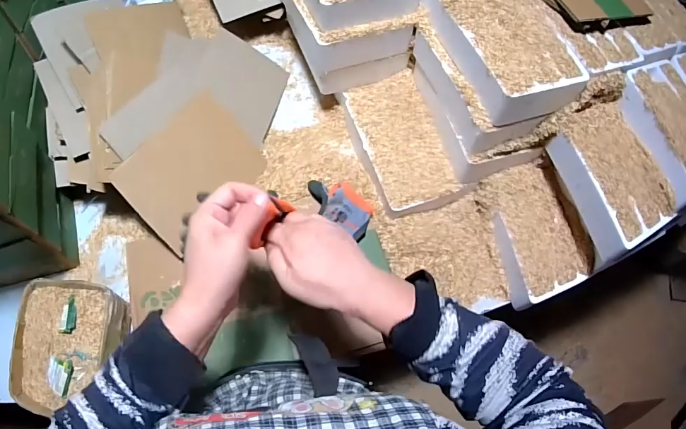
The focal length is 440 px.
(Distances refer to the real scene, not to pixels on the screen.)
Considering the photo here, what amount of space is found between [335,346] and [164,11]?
2.438 feet

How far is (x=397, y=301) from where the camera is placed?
39.5 centimetres

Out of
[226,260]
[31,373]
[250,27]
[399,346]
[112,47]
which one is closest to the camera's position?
[226,260]

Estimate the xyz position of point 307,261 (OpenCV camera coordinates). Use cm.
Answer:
(-3.2, 4.4, 40.6)

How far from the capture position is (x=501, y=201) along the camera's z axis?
0.731 m

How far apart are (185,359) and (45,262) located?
0.464m

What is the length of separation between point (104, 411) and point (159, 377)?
0.192 feet

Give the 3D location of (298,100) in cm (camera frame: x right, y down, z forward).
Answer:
(-8.7, -23.6, 87.8)

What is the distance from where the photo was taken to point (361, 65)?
0.766 metres

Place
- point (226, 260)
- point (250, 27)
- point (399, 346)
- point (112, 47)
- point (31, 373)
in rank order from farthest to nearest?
point (250, 27), point (112, 47), point (31, 373), point (399, 346), point (226, 260)

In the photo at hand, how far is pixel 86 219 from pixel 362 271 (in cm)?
60.9

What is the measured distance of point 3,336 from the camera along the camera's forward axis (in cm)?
62.9

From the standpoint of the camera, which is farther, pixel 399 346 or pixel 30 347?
pixel 30 347

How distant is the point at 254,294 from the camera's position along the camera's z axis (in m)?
0.682

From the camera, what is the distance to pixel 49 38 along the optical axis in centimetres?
64.4

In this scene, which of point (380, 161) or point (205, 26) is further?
point (205, 26)

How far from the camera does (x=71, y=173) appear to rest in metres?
0.634

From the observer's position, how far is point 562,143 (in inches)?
25.48

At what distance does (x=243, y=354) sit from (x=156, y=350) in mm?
328

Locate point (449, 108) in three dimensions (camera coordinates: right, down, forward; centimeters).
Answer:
(18.1, -16.8, 68.7)

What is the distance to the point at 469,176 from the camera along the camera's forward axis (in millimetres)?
728

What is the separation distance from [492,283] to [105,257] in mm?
706

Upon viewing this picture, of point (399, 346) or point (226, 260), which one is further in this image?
point (399, 346)
